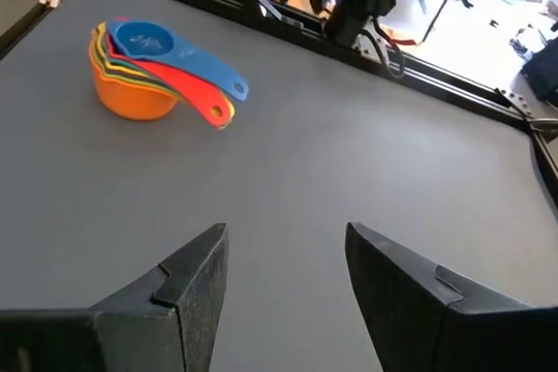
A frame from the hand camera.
**The blue measuring cup seen at column 147, row 42: offset from the fingertips, in the hand frame?
(1) left by 5 in, down by 3 in and forward by 9 in
(2) right by 5 in, down by 3 in and forward by 9 in
(3) right by 5 in, up by 3 in and forward by 9 in
(4) left by 5 in, up by 3 in and forward by 9 in**
4

